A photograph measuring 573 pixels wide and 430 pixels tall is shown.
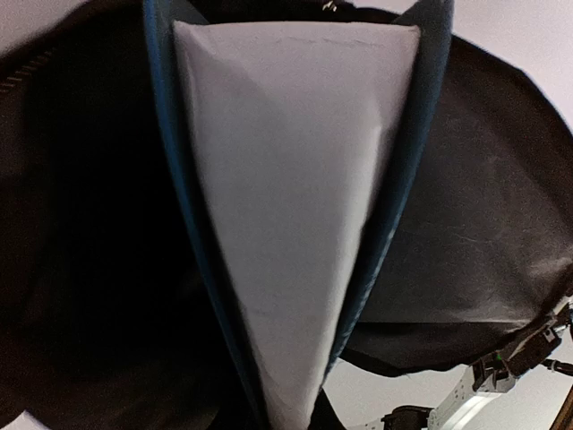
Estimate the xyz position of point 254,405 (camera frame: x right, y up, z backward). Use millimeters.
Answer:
(-6, -46, -62)

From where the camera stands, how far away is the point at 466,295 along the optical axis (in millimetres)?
156

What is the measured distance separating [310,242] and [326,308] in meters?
0.014

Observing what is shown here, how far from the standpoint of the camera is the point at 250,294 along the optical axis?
5.8 cm

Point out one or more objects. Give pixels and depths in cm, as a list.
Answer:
- book (286, 223): 5.7 cm

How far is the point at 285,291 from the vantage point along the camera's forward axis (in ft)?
0.189

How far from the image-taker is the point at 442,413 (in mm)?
376

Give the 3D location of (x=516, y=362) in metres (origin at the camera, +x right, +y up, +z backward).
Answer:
(0.230, -0.148, -0.207)

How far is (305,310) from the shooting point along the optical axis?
0.188ft

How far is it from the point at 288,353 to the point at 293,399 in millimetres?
13

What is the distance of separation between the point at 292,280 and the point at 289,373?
2.2cm

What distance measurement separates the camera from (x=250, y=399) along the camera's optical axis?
63mm

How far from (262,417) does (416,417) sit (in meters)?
0.568

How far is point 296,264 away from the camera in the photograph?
57 millimetres

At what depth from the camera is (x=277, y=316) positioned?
0.058 meters
